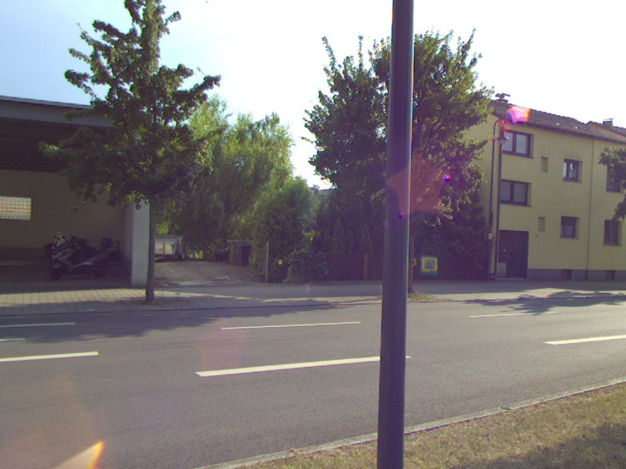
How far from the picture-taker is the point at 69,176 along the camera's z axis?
45.4 feet

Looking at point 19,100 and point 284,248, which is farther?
point 284,248

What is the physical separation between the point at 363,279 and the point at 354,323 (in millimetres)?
10769

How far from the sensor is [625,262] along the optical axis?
29715mm

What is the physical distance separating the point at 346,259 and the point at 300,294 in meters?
6.09

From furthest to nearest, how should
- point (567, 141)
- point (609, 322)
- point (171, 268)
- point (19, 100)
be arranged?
point (567, 141) → point (171, 268) → point (19, 100) → point (609, 322)

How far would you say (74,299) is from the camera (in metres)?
13.9

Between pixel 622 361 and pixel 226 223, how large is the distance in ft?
73.4

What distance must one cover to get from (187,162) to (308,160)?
3.87 metres

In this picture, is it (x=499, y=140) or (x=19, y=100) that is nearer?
(x=19, y=100)

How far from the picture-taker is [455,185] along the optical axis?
1872 cm

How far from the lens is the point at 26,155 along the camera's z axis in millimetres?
27166

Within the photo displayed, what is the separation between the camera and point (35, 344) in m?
8.23

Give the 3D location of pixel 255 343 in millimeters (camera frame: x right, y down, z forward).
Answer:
(-852, 1561, 8451)

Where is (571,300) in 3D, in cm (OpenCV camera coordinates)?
(784, 191, 1650)

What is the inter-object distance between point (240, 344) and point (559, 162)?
2346 cm

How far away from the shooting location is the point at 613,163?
77.3ft

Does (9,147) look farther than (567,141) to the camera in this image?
No

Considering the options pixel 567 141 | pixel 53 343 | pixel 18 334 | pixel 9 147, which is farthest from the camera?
pixel 567 141

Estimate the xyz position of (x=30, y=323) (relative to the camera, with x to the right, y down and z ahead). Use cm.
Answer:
(-504, 153, 1038)

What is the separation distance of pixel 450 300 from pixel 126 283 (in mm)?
9767

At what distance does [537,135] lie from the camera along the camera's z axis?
26299 mm

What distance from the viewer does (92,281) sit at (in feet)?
57.6
